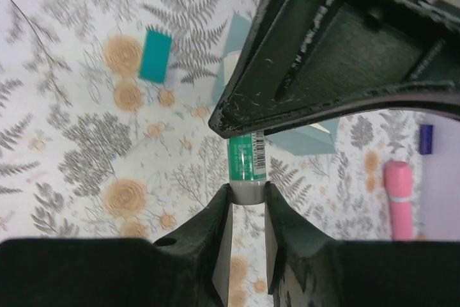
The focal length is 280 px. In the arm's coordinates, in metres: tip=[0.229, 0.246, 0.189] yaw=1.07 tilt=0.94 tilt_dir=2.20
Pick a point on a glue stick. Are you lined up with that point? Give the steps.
Glue stick: at (246, 145)
Going straight down, the gripper lands at: (248, 190)
Error right in the image ≈ -0.008 m
Error up in the image ≈ 0.024 m
Image right, in the arm's axes = (cos(yaw), sin(yaw)) = (cos(1.07), sin(1.07)) = (0.480, 0.877)
Image up, in the arm's axes = (-sin(yaw), cos(yaw)) = (-0.877, 0.480)
Move = error right × image right + error up × image up = -0.008 × (0.480, 0.877) + 0.024 × (-0.877, 0.480) = (-0.025, 0.005) m
Target = tip + move = (0.229, 0.246) + (-0.025, 0.005) = (0.204, 0.251) m
Distance to move = √((-0.025)² + 0.005²) = 0.025 m
Lined up (within 0.02 m)? 0.025 ≥ 0.02, so no
